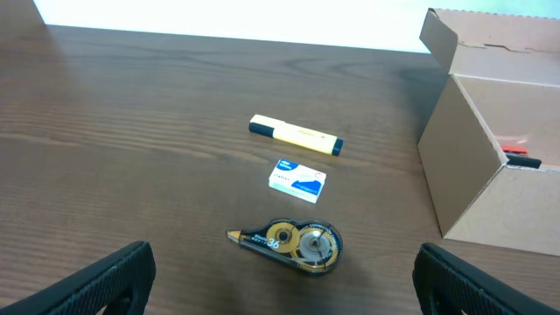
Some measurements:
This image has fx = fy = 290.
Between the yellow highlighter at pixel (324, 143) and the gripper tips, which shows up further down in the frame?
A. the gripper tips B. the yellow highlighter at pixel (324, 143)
A.
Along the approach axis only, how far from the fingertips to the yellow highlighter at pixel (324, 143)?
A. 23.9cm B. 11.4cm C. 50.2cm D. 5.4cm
A.
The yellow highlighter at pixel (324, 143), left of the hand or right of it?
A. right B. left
A.
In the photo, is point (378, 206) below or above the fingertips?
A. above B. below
A.
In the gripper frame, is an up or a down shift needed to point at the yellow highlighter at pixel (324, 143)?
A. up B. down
B.
